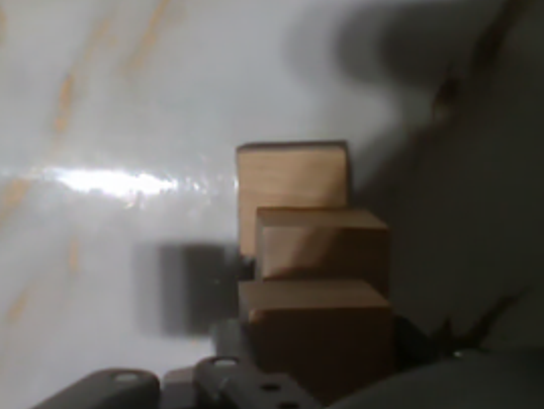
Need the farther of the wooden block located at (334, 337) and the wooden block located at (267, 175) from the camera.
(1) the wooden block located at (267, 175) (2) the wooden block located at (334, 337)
(1)
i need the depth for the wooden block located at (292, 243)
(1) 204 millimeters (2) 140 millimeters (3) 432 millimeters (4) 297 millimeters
(1)
